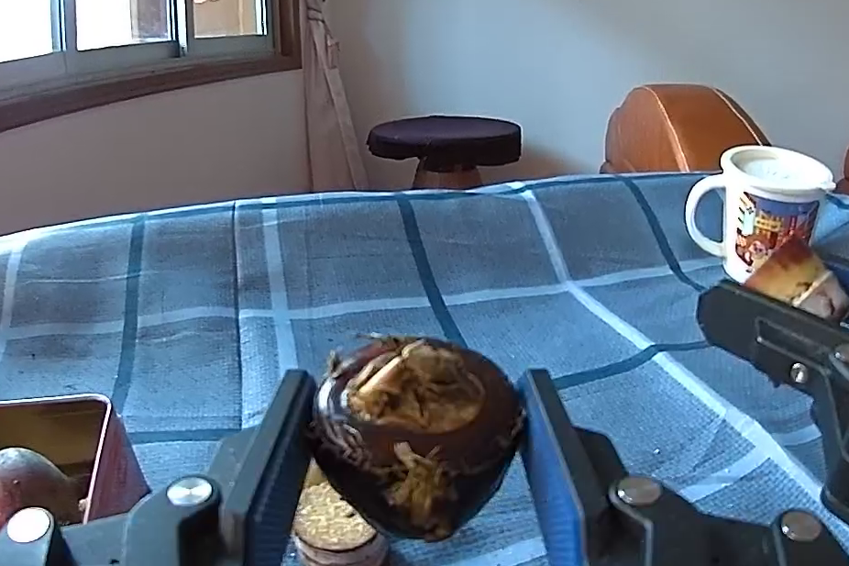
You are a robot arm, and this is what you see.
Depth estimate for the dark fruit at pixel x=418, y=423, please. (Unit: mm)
98 mm
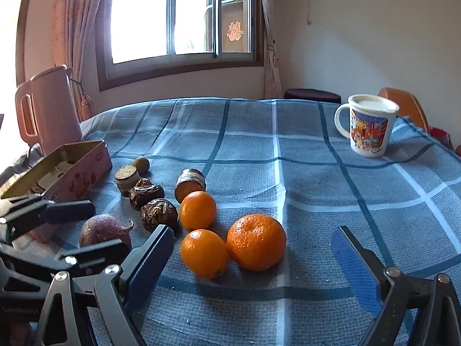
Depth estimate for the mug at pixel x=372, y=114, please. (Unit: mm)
285 mm
